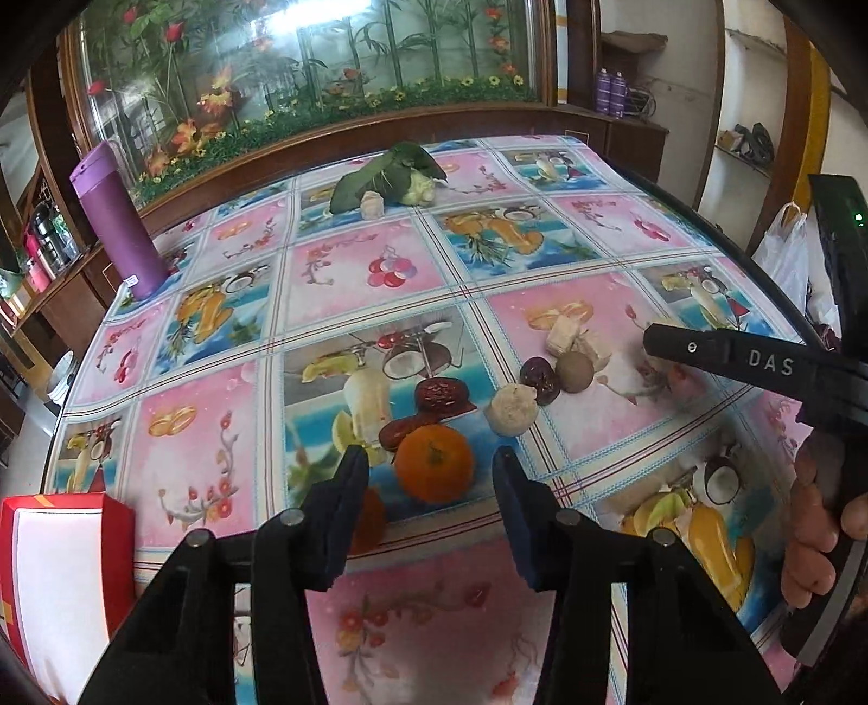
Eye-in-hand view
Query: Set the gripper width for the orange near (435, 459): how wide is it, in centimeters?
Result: 3.3 centimeters
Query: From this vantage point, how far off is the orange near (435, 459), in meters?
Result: 0.129 meters
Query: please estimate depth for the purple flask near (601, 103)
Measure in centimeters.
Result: 90.5 centimeters
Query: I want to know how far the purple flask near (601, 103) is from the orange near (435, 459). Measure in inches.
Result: 59.7 inches
